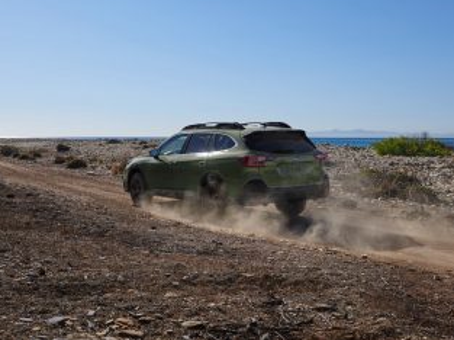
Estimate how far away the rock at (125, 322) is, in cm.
501.4
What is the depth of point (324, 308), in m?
5.551
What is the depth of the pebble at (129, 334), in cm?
476.6
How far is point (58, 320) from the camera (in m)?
4.949
